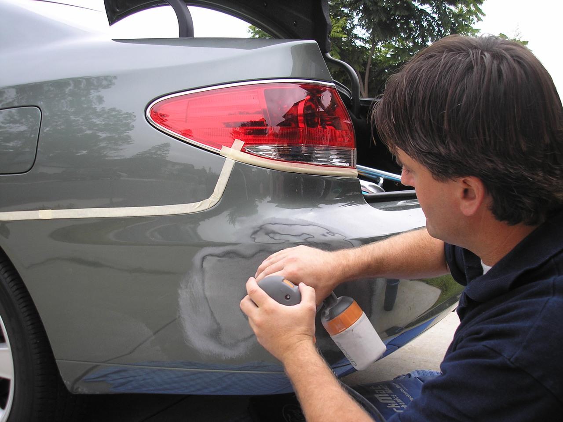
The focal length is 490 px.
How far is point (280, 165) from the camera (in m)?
1.17
